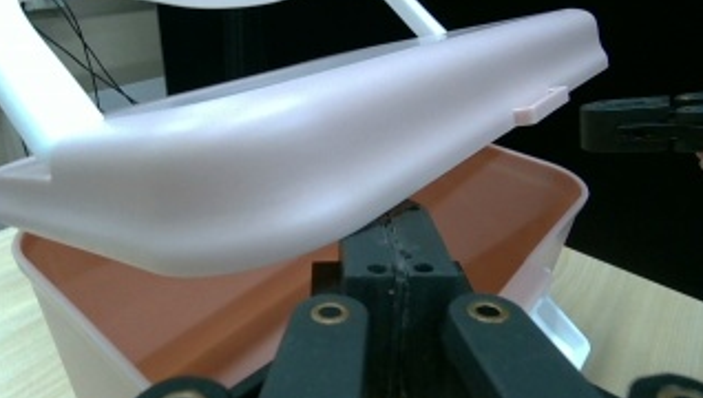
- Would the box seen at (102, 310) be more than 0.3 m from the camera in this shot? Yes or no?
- No.
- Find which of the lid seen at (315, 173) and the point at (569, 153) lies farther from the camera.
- The point at (569, 153).
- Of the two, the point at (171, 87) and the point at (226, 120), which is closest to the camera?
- The point at (226, 120).
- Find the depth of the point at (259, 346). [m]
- 0.296 m.
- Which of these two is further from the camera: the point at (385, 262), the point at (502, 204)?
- The point at (502, 204).
